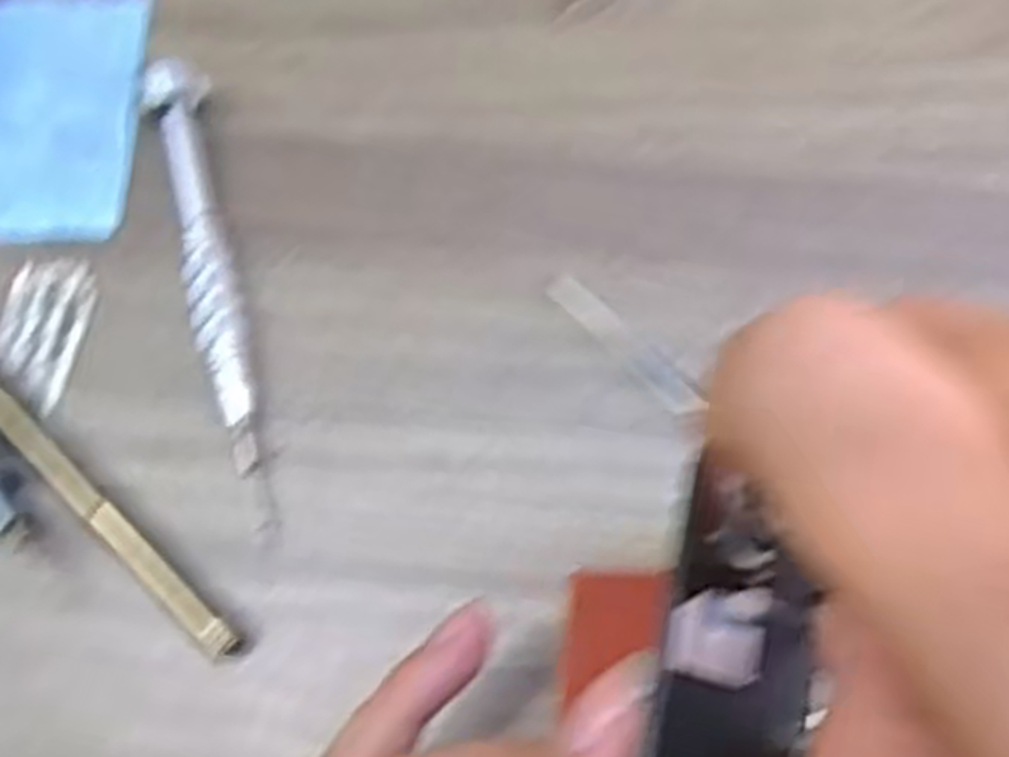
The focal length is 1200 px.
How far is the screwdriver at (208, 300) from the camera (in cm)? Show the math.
Edges: (169, 59), (260, 537)
Physical span across the view ≈ 12.5 cm
Span in pixels = √((260 - 169)² + (537 - 59)²) = 487 px
Depth = focal length × physical span / span in pixels = 1200 × 12.5 / 487 = 30.8 cm
